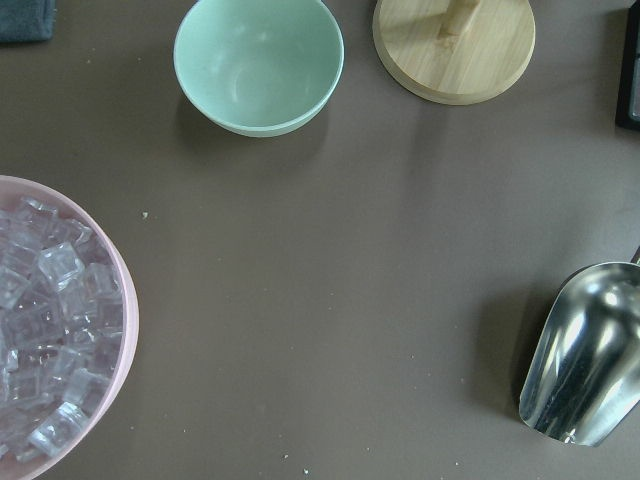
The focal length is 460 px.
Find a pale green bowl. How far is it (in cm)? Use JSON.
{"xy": [258, 62], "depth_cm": 41.2}
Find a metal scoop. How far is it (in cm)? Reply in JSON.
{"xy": [581, 389], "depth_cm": 35.5}
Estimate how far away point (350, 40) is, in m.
0.43
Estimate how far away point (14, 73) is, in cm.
42.0
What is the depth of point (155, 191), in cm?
40.1
